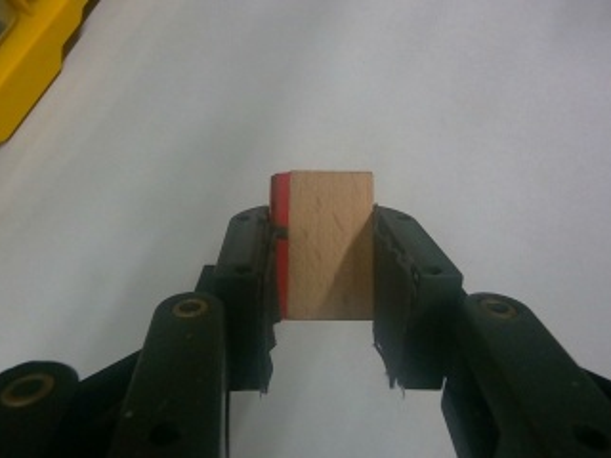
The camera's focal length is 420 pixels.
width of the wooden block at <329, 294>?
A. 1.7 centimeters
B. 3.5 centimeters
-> A
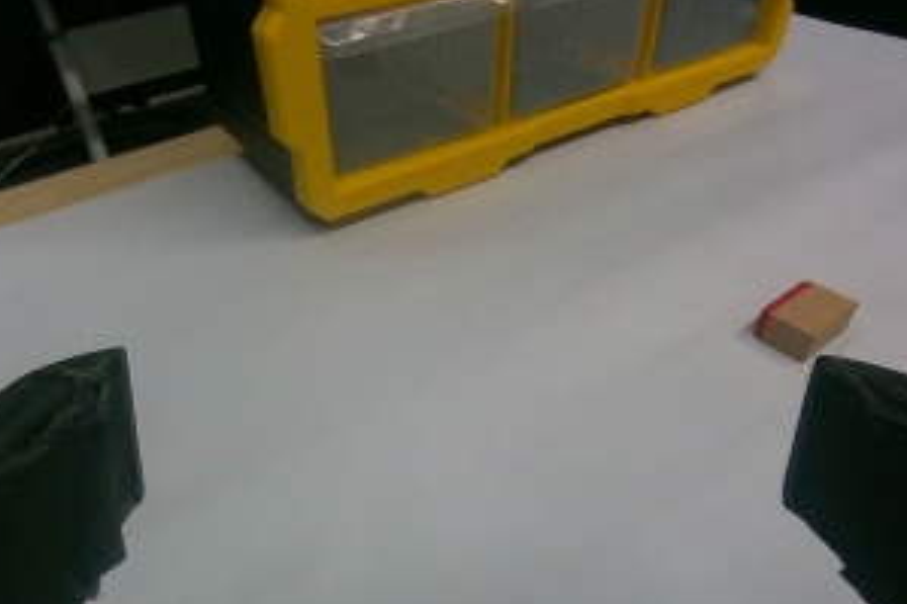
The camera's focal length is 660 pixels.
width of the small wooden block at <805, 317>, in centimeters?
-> 2.8 centimeters
